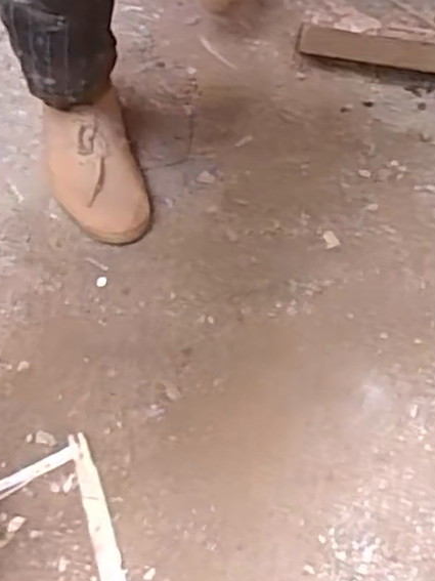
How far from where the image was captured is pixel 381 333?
0.770 metres

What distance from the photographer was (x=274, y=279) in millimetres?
786

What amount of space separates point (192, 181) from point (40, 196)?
0.177 meters

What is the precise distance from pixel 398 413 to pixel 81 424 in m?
0.302

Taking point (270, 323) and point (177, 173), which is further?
point (177, 173)

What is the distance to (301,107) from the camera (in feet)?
3.143

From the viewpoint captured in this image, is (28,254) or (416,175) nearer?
(28,254)

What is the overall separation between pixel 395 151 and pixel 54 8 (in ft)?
1.630

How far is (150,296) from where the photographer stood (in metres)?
0.753

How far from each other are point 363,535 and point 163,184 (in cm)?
43.6

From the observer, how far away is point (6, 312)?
28.31 inches

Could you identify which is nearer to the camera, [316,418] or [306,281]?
[316,418]

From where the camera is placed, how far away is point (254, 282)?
0.781 meters

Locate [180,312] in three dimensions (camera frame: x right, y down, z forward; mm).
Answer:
(-38, 22, 747)

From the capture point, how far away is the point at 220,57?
1.016 metres

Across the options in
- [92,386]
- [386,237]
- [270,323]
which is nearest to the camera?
[92,386]

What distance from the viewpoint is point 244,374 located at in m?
0.713

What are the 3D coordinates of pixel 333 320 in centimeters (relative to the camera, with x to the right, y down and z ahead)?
(11.9, 3.0, 76.8)

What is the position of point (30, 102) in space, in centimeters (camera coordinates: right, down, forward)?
(-23.6, -23.6, 90.5)

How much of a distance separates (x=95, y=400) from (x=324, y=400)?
0.219 m

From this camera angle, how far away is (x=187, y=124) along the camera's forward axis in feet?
3.029

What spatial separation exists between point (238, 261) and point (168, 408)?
192mm

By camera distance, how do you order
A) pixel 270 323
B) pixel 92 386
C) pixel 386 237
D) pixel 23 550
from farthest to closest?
1. pixel 386 237
2. pixel 270 323
3. pixel 92 386
4. pixel 23 550
